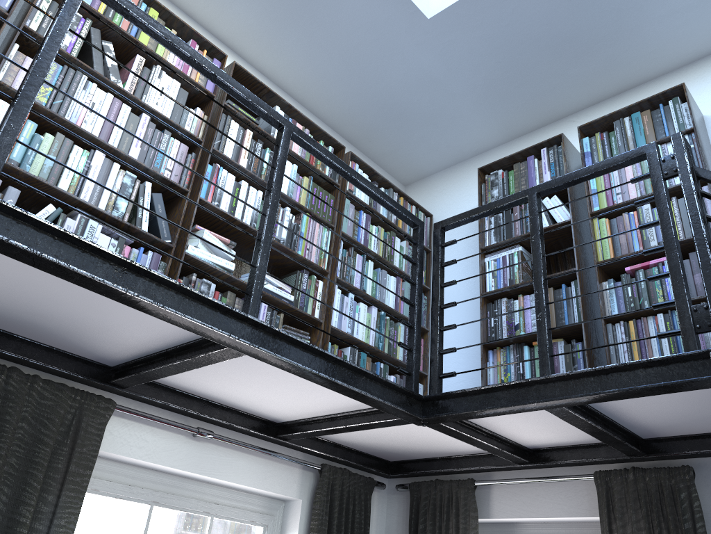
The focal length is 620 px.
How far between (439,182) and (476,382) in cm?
154

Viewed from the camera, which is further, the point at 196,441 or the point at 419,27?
the point at 419,27

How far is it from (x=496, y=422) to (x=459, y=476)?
0.79 metres

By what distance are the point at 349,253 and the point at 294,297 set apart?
56 cm

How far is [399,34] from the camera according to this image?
11.3ft

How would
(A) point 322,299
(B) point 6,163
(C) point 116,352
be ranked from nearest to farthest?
1. (B) point 6,163
2. (C) point 116,352
3. (A) point 322,299

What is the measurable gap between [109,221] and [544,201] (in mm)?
2220

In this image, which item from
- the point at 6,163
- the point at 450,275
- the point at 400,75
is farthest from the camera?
the point at 450,275

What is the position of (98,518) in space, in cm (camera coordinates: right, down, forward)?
(-103, 110, 246)

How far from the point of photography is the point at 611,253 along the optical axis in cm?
294

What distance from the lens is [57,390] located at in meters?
2.25

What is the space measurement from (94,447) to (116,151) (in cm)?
116

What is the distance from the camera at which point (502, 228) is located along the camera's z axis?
3.50 metres

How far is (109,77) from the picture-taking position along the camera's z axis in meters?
2.63

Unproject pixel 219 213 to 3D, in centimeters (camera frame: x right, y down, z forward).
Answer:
(-63, -13, 286)

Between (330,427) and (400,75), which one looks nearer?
(330,427)

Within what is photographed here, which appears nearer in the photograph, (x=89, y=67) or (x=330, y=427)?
(x=89, y=67)

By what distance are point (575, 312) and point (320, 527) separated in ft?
5.29

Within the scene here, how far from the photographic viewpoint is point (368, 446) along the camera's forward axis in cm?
324

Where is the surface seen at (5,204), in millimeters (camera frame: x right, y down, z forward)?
(-829, -89, 1459)

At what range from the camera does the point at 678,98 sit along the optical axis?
3078 millimetres

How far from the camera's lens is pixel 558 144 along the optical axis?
11.6 ft

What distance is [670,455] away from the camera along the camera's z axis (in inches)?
101
